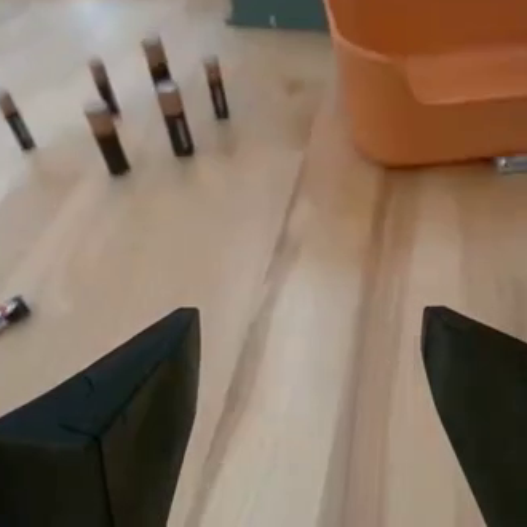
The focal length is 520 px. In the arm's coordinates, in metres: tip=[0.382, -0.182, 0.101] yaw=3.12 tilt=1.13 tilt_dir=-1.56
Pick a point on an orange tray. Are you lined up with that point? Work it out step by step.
Orange tray: at (500, 63)
Where the gripper would land if it went straight down: (315, 518)
Offset right in the image ~ 0.157 m
Offset up in the image ~ 0.294 m
Image right, in the arm's axes = (cos(yaw), sin(yaw)) = (cos(3.12), sin(3.12)) = (-1.000, 0.022)
Image up, in the arm's axes = (-sin(yaw), cos(yaw)) = (-0.022, -1.000)
Move = offset right * image right + offset up * image up = 0.157 * (-1.000, 0.022) + 0.294 * (-0.022, -1.000) = (-0.163, -0.291) m
New position = tip + move = (0.382, -0.182) + (-0.163, -0.291) = (0.219, -0.473) m
Distance to move = sqrt((-0.163)**2 + (-0.291)**2) = 0.334 m
Lined up (within 0.02 m)? 0.334 >= 0.02, so no
